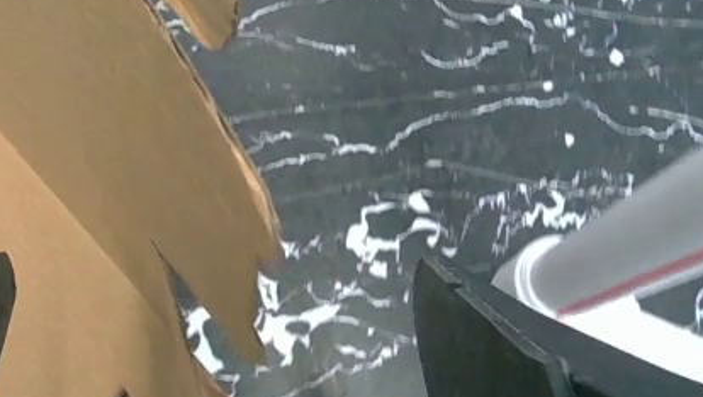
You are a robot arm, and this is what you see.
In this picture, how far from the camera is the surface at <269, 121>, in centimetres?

33 cm

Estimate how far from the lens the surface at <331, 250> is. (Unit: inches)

12 in

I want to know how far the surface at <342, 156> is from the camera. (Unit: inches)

13 in

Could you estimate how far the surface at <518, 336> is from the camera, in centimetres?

10 cm

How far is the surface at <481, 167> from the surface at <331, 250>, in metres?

0.08 m

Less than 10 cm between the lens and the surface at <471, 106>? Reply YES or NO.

NO

